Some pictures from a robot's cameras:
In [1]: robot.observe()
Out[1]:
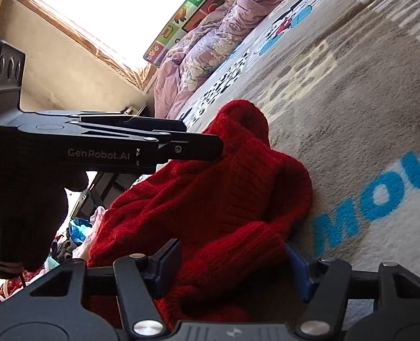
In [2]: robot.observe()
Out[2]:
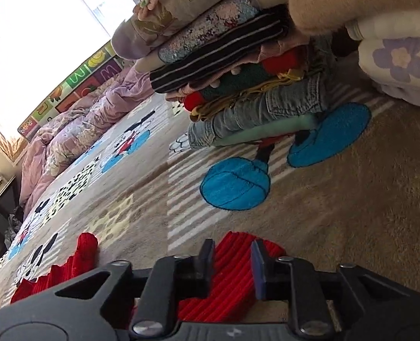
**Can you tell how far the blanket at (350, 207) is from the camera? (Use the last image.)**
approximately 19.6 cm

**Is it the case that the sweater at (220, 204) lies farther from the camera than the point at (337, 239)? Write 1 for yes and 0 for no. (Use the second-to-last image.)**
1

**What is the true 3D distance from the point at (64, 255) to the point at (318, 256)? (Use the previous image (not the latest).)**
approximately 149.4 cm

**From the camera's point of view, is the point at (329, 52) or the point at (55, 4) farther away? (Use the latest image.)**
the point at (55, 4)

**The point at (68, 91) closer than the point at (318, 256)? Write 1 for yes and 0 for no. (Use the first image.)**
0

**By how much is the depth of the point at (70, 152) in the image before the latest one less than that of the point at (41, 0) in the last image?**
126.2 cm

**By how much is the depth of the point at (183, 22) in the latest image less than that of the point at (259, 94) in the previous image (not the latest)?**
16.6 cm

